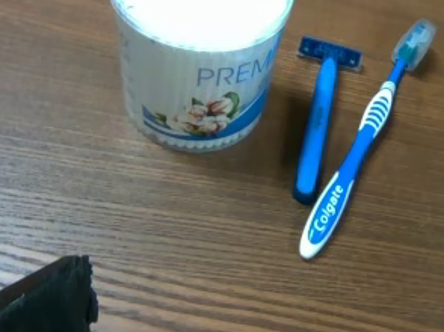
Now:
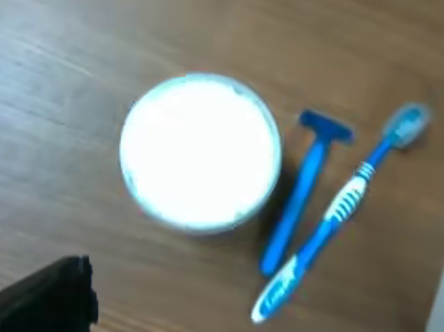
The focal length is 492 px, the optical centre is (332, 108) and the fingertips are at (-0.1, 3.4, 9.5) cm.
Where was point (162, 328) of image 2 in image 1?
[178, 283]
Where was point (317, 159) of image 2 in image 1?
[330, 83]
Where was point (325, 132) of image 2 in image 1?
[332, 54]
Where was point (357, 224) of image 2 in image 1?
[393, 140]
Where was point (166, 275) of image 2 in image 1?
[175, 215]
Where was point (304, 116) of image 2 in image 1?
[305, 43]
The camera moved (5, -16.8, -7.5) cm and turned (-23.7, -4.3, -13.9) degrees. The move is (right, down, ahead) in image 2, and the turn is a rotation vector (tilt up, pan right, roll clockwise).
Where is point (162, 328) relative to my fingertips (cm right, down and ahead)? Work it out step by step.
Same point in image 1: (178, 283)
Lens distortion: small
With the camera's turn undone = (178, 283) rotated by (23.7, 4.3, 13.9) degrees = (212, 38)
Disparity in y = 38 - 328 = -290 px
Pixels from centre = 38 - 108 = -70 px
Depth = (focal length * move down - pixels from centre * move ahead) / disparity = (492 * (-16.8) - (-70) * (-7.5)) / (-290) = (-8265.6 - 525) / (-290) = -8790.6 / (-290) = 30.3 cm
Right of the camera: about -10.6 cm
Down from the camera: about 13.7 cm
Offset = (right, down, depth) - fingertips = (-10.6, 13.7, 30.3) - (-0.1, 3.4, 9.5) = (-10.5, 10.3, 20.8) cm
Between the fingers? no
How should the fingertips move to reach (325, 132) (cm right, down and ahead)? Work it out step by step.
Same point in image 1: (332, 54)
Lens distortion: small
With the camera's turn undone = (332, 54) rotated by (23.7, 4.3, 13.9) degrees = (414, -167)
Disparity in y = -167 - 132 = -299 px
Pixels from centre = -167 - 108 = -275 px
Depth = (focal length * move down - pixels from centre * move ahead) / disparity = (492 * (-16.8) - (-275) * (-7.5)) / (-299) = (-8265.6 - 2062.5) / (-299) = -10328.1 / (-299) = 34.5 cm
Right of the camera = (x - centre x) * depth / focal length = (325 - 332) * 34.5 / 492 = -0.5 cm
Down from the camera = (y - centre y) * depth / focal length = (132 - 108) * 34.5 / 492 = 1.7 cm
Offset = (right, down, depth) - fingertips = (-0.5, 1.7, 34.5) - (-0.1, 3.4, 9.5) = (-0.4, -1.7, 25.0) cm
Between the fingers? no
